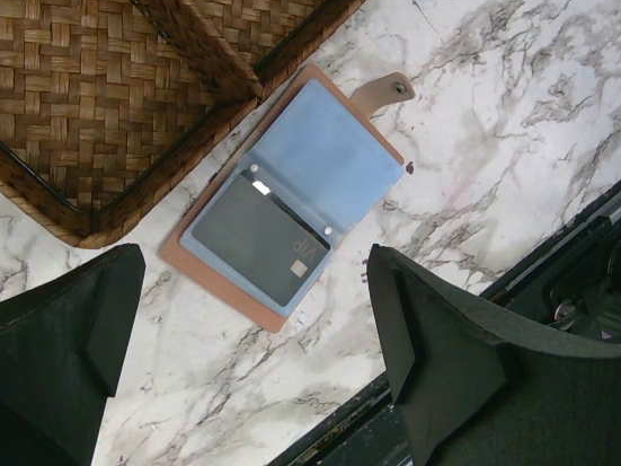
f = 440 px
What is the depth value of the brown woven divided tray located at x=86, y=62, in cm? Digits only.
24.6

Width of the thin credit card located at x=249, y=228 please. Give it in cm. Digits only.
5.3

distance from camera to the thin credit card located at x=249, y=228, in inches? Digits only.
11.3

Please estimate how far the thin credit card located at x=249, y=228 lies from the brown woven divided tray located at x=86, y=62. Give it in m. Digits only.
0.137

